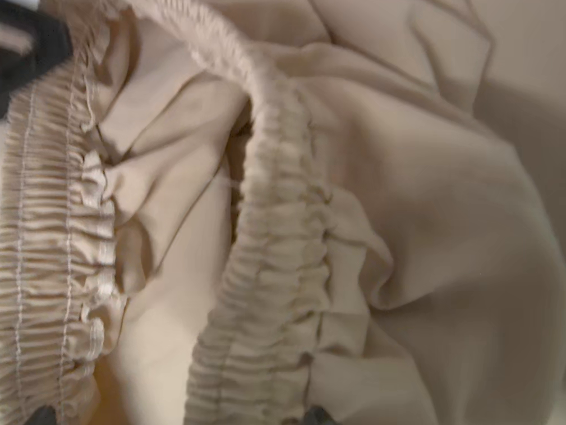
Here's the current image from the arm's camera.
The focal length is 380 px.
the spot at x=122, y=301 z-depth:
17.0 cm
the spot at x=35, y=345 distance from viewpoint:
14.6 cm
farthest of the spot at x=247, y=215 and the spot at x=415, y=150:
the spot at x=415, y=150
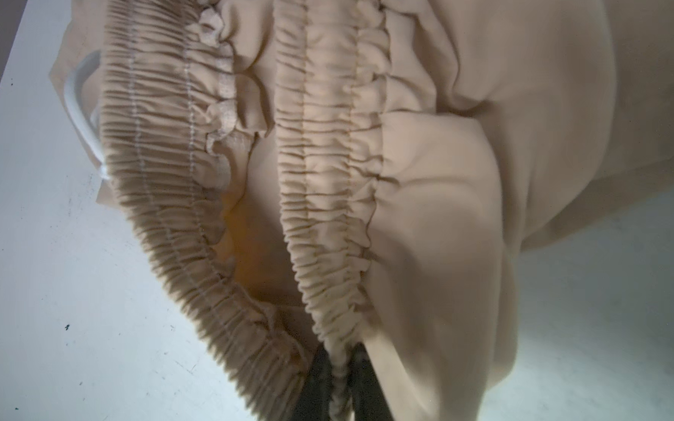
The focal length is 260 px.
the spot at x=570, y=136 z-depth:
10.2 cm
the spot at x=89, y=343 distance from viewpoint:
22.0 cm
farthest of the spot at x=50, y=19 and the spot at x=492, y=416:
the spot at x=50, y=19
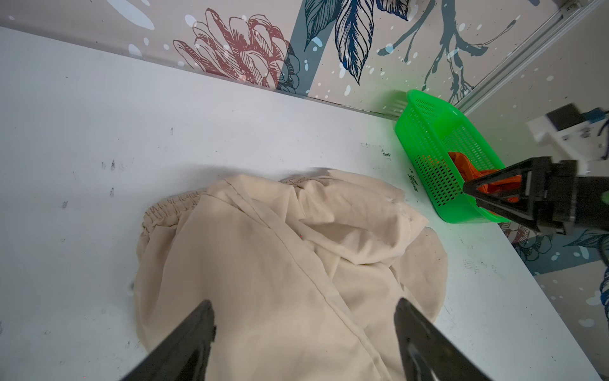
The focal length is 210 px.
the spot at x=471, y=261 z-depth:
47.5 cm
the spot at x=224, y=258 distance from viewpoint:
19.3 cm
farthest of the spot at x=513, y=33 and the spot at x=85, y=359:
the spot at x=513, y=33
